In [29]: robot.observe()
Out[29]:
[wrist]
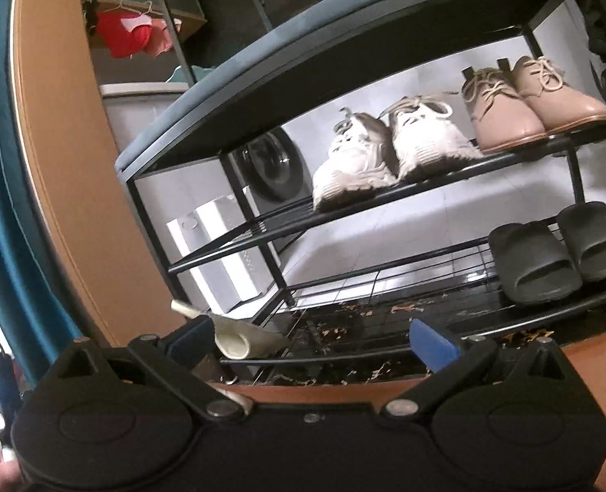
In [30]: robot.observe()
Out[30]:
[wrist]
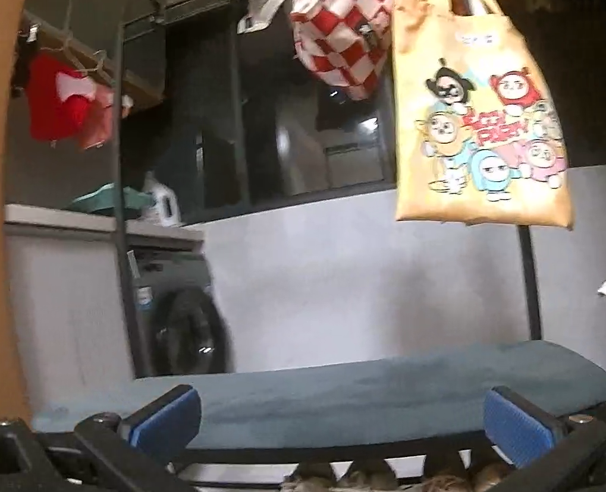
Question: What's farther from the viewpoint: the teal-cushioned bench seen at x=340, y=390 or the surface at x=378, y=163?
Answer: The surface at x=378, y=163.

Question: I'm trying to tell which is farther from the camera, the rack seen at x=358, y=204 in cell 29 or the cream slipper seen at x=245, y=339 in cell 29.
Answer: The cream slipper.

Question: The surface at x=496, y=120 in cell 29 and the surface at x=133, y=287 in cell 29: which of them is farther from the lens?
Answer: The surface at x=133, y=287 in cell 29.

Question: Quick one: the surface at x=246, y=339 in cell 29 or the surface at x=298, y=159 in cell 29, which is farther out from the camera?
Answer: The surface at x=298, y=159 in cell 29.

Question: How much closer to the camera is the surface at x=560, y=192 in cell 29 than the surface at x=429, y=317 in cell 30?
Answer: 43.4 inches.

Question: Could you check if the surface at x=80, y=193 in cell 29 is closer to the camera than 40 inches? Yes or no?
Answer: Yes.

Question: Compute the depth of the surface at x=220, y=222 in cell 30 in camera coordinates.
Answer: 81.3 inches.

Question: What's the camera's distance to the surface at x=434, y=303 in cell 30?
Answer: 70.2 inches.

